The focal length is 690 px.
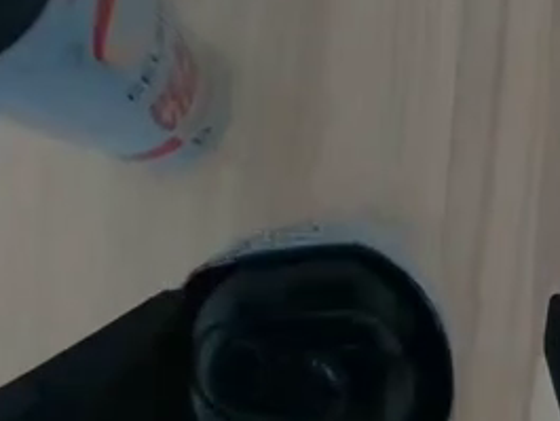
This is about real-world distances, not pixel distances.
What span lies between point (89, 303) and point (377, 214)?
0.410 feet

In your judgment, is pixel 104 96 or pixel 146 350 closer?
pixel 146 350

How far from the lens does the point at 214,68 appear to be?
0.288 meters

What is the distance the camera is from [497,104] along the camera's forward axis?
12.38 inches

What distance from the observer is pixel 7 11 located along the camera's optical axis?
0.442 feet

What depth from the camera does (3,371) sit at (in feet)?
0.965

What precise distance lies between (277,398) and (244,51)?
195 mm

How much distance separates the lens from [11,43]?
13.5 cm

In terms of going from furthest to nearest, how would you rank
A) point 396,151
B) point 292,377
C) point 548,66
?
point 548,66
point 396,151
point 292,377

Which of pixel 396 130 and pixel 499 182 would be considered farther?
pixel 499 182

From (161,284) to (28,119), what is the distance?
127 millimetres

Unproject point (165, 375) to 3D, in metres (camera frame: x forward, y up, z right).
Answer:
(0.086, -0.020, -0.014)

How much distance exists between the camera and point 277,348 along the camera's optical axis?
11.9cm

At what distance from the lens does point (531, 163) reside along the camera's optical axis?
0.311 m

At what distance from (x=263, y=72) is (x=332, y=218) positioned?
2.64 inches

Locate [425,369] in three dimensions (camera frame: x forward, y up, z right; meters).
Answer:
(0.118, -0.028, 0.025)

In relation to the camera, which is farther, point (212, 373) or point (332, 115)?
point (332, 115)

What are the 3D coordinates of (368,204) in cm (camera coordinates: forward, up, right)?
(27.7, 0.3, 3.6)

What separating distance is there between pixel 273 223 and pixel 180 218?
0.127ft

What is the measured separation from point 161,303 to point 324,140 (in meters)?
0.192

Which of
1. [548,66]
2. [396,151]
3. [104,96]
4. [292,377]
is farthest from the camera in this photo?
[548,66]

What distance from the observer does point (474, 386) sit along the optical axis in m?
0.311

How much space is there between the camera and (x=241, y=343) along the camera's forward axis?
12.0 centimetres
